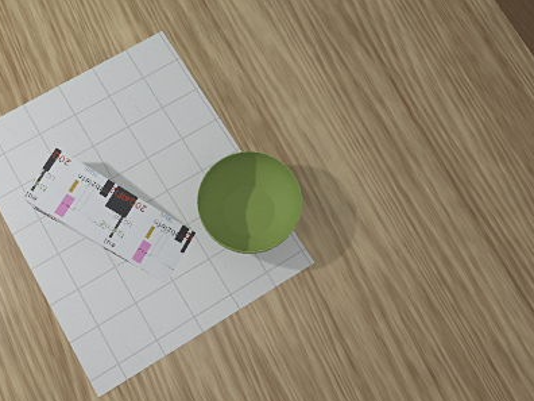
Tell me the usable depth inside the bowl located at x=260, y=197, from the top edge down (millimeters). 46 millimeters
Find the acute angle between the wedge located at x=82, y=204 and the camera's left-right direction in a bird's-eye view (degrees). 28 degrees
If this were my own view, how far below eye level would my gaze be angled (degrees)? 73 degrees
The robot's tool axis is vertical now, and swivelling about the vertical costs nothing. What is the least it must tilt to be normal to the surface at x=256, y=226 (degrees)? 1 degree
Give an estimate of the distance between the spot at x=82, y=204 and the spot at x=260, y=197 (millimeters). 223 millimeters
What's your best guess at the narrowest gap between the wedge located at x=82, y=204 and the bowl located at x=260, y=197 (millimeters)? 26 millimeters
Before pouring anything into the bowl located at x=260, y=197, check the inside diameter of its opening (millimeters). 125 millimeters
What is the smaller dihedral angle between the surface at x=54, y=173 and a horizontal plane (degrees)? 15 degrees
